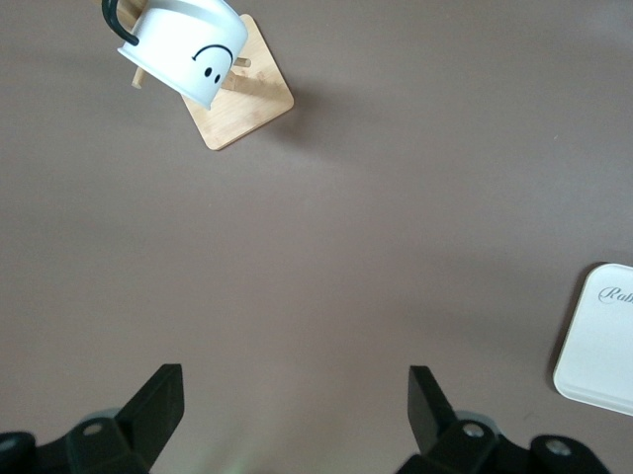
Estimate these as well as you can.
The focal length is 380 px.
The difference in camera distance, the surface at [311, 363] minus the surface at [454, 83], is 8.8 centimeters.
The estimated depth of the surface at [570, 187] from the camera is 56.5 centimeters.
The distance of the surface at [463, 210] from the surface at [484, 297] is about 14.2 centimeters.
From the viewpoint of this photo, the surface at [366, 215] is 61.3 centimeters away.
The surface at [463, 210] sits 59.1 centimeters from the camera.
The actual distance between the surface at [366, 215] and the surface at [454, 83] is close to 23.7 centimeters.
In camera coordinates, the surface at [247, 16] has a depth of 59.3 centimeters.
